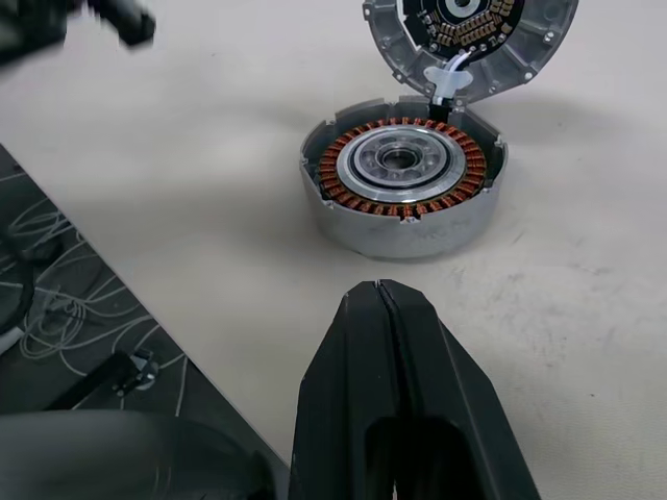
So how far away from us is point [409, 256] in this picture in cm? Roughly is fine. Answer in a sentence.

The camera sees point [409, 256] at a depth of 18 centimetres.

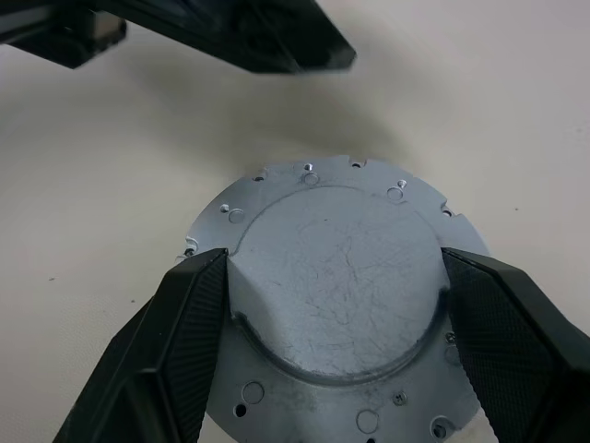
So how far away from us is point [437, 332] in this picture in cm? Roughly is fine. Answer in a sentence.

The camera sees point [437, 332] at a depth of 9 centimetres.

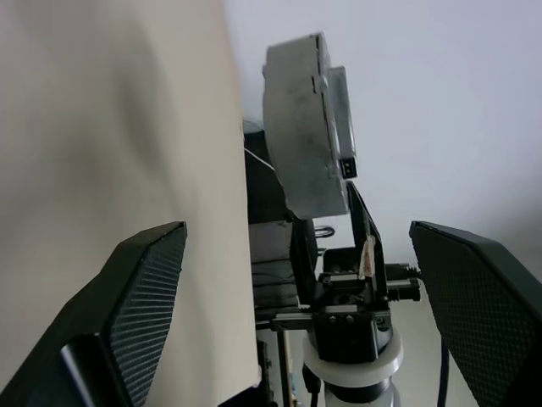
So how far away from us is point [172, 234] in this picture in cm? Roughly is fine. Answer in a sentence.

The camera sees point [172, 234] at a depth of 9 centimetres.

